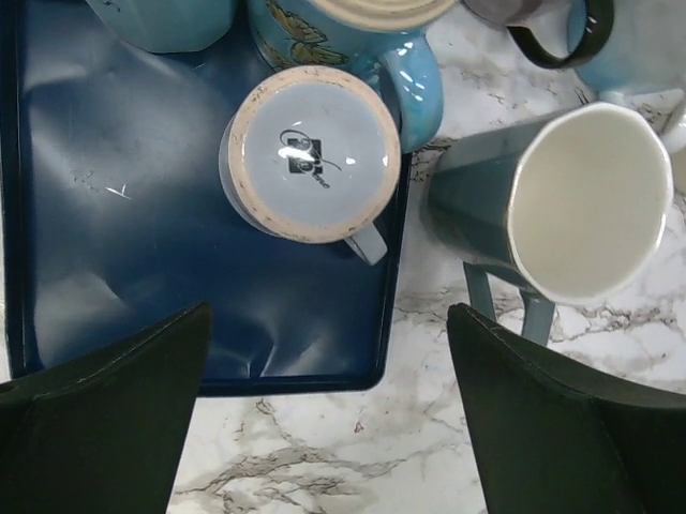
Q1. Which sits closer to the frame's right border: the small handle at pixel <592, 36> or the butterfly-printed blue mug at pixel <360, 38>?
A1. the small handle

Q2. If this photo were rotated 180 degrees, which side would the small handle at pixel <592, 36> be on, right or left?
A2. left

